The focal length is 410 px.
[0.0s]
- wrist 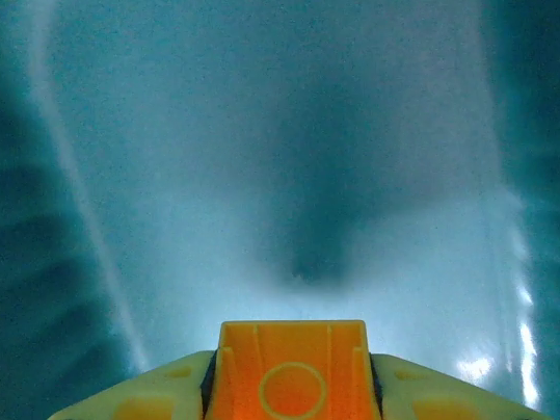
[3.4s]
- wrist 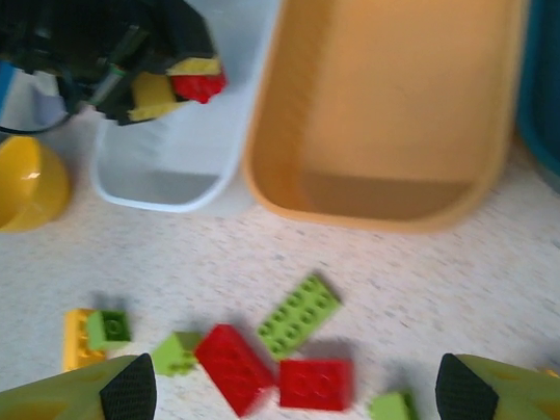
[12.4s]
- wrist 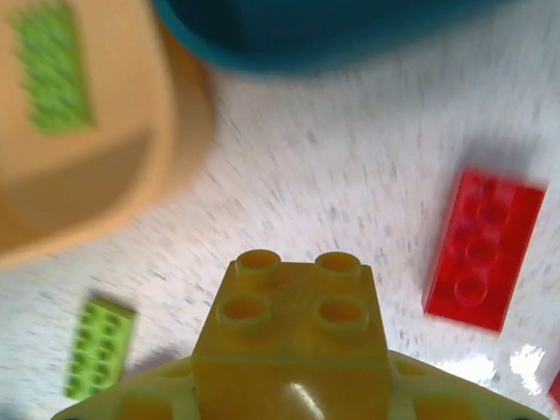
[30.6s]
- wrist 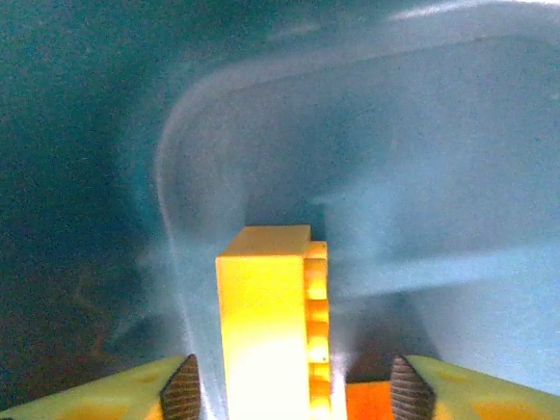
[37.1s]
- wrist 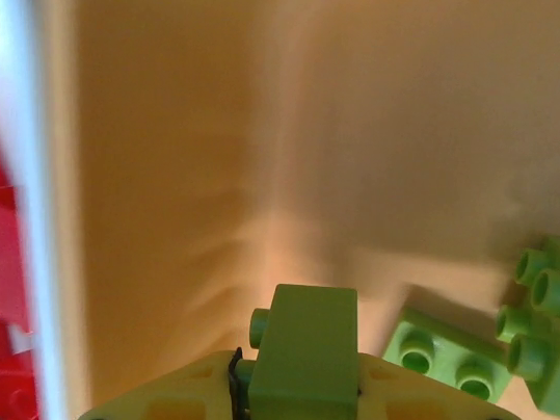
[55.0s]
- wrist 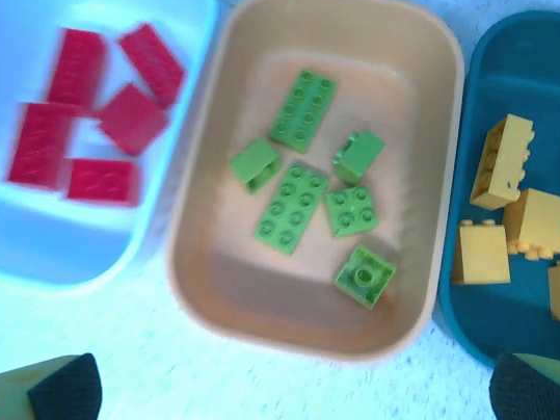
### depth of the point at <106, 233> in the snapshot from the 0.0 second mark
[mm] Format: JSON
{"answer_mm": 138}

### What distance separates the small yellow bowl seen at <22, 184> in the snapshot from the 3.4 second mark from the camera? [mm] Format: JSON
{"answer_mm": 487}

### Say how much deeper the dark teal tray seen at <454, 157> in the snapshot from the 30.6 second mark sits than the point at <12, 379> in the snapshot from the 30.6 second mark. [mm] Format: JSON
{"answer_mm": 25}

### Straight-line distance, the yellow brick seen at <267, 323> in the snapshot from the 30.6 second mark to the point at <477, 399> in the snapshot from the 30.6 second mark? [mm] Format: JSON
{"answer_mm": 43}

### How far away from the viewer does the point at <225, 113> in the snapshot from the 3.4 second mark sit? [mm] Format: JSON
{"answer_mm": 392}

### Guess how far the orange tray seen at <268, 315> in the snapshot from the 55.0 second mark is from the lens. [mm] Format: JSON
{"answer_mm": 293}

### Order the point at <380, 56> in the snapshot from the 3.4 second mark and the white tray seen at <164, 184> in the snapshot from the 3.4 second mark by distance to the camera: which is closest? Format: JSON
{"answer": "point at <380, 56> in the snapshot from the 3.4 second mark"}

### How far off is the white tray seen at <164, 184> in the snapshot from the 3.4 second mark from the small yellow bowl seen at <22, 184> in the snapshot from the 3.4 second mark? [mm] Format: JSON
{"answer_mm": 208}

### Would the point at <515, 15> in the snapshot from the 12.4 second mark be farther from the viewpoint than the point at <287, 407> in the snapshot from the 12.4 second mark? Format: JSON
{"answer": true}

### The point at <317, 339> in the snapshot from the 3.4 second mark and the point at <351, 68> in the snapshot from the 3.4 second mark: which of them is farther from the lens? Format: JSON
{"answer": "point at <351, 68> in the snapshot from the 3.4 second mark"}

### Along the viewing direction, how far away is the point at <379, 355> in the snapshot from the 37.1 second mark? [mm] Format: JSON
{"answer_mm": 126}

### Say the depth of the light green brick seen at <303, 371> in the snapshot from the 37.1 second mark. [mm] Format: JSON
{"answer_mm": 74}

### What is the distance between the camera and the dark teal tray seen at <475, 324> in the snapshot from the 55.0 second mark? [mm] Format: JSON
{"answer_mm": 291}

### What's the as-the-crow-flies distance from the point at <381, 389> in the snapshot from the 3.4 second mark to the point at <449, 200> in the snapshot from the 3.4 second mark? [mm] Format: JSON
{"answer_mm": 134}

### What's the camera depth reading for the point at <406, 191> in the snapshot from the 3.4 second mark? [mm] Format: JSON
{"answer_mm": 288}

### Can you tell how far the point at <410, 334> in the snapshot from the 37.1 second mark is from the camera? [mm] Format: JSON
{"answer_mm": 112}

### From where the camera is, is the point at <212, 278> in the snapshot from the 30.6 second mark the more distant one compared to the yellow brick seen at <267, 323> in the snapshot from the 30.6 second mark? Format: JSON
{"answer": true}

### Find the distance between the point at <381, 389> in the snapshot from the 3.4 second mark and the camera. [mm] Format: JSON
{"answer_mm": 262}

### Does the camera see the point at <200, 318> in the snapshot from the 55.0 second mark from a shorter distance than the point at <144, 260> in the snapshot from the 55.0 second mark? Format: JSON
{"answer": true}

